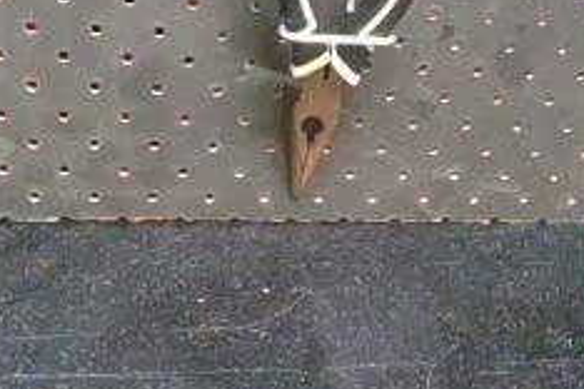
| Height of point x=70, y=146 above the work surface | 4 centimeters |
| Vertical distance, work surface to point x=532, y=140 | 4 centimeters |
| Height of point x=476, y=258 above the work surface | 0 centimeters |
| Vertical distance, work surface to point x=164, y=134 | 4 centimeters |
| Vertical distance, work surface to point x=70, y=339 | 0 centimeters |
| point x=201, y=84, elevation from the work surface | 7 centimeters |
